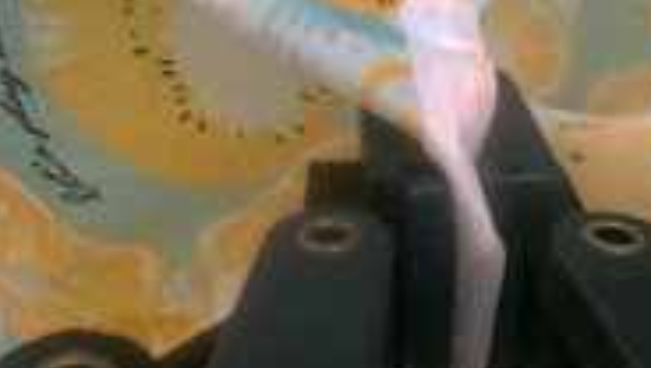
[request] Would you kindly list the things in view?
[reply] Gripper parts, a pale thin strip, a fruit-print cloth.
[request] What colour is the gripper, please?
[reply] Black.
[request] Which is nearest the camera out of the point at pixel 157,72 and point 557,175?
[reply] That would be point 557,175.
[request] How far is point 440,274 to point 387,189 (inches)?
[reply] They're about 0.5 in apart.
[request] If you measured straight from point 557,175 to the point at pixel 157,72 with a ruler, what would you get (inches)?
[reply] It's about 2.8 in.
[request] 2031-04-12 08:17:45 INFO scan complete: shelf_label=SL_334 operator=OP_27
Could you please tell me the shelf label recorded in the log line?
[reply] The shelf label recorded is SL_334.
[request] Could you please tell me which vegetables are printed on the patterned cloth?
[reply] It's printed with fruit, not vegetables.
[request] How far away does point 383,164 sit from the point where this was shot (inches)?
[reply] I'd say 3.6 in.
